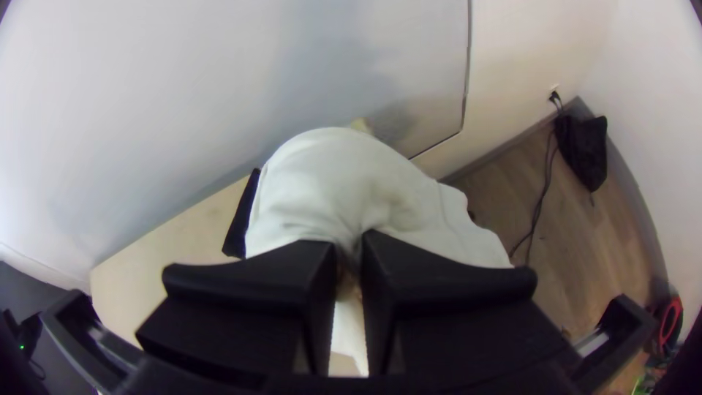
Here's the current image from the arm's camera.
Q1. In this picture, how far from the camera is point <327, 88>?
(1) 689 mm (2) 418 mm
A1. (2) 418 mm

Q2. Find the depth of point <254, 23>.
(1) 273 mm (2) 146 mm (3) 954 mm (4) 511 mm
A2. (1) 273 mm

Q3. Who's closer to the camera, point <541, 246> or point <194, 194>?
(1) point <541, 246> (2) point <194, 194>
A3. (2) point <194, 194>

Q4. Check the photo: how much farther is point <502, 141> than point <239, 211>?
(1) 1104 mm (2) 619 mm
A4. (2) 619 mm

